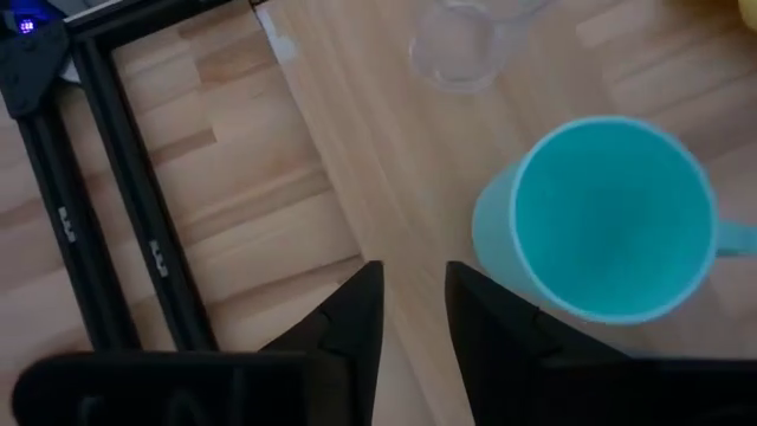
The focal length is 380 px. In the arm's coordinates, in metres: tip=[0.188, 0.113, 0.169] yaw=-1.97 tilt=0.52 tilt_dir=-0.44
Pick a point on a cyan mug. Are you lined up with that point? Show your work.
Cyan mug: pixel (609, 219)
Spot straight below the gripper: (394, 283)
Error right in the picture ~ 0.125 m
Error up in the picture ~ 0.035 m
Picture right, in the arm's axes = (cos(yaw), sin(yaw)) = (cos(-1.97), sin(-1.97)) = (-0.389, -0.921)
Picture up, in the arm's axes = (-sin(yaw), cos(yaw)) = (0.921, -0.389)
Move = error right * picture right + error up * picture up = 0.125 * (-0.389, -0.921) + 0.035 * (0.921, -0.389) = (-0.016, -0.129) m
Goal = tip + move = (0.188, 0.113) + (-0.016, -0.129) = (0.172, -0.016) m
Distance to move = sqrt((-0.016)**2 + (-0.129)**2) = 0.130 m
Lined up (within 0.02 m)? 0.130 >= 0.02, so no
